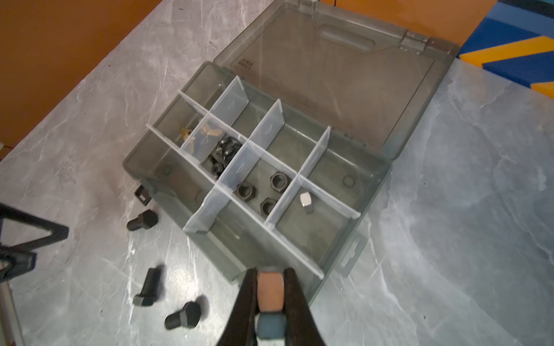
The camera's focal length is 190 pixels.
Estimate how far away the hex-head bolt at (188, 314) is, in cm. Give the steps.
Real size ≈ 4.3 cm
Opposite edges: (167, 316), (201, 314)
Size in the image = √((201 - 167)² + (316 - 314)²) = 34 px
Distance = focal length × real size / size in the image = 190 × 4.3 / 34 = 24.0 cm
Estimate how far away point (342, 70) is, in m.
0.30
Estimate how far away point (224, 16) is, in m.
0.40
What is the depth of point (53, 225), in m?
0.25
